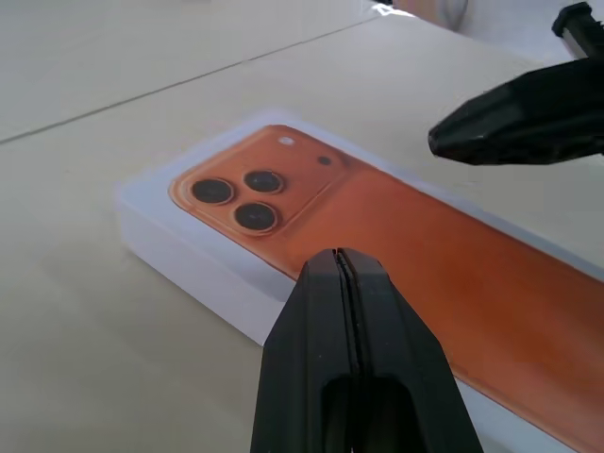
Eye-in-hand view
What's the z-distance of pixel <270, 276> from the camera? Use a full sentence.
In camera coordinates, pixel <270, 276> has a depth of 11.0cm.
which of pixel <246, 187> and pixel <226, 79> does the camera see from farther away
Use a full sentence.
Of pixel <246, 187> and pixel <226, 79>, the camera is farther from pixel <226, 79>.
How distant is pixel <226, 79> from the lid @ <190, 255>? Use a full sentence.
The actual distance between the lid @ <190, 255> and pixel <226, 79> is close to 18.5cm.
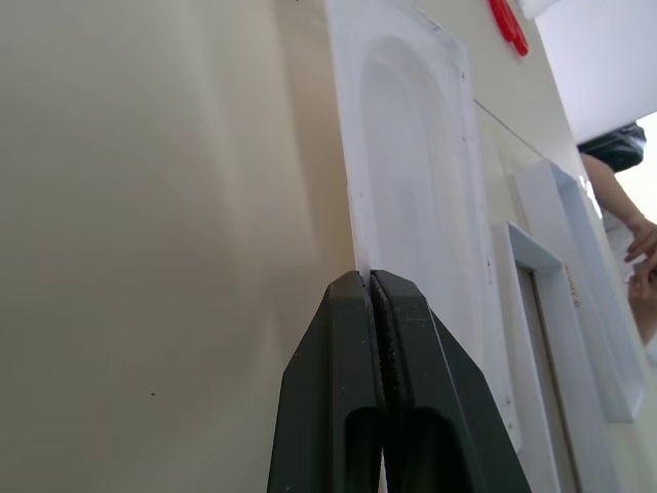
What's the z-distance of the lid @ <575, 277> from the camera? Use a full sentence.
In camera coordinates, the lid @ <575, 277> has a depth of 27.3cm.
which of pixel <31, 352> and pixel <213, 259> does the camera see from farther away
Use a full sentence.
Of pixel <31, 352> and pixel <213, 259>, the camera is farther from pixel <213, 259>.
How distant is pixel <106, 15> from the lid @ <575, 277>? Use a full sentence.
The actual distance between the lid @ <575, 277> and pixel <106, 15> is close to 29.4cm.
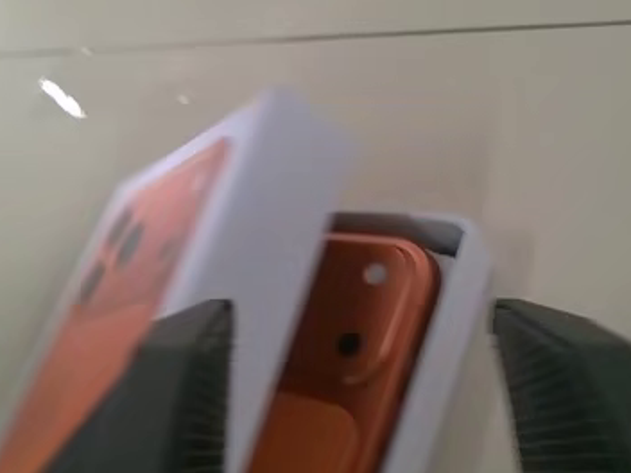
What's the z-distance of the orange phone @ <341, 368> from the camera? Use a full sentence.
In camera coordinates, the orange phone @ <341, 368> has a depth of 16.9cm.
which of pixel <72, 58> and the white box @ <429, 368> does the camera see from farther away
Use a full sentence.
Of pixel <72, 58> and the white box @ <429, 368>, the camera is farther from pixel <72, 58>.
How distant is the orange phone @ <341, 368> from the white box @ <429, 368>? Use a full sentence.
The actual distance between the white box @ <429, 368> and the orange phone @ <341, 368> is close to 2.1cm.
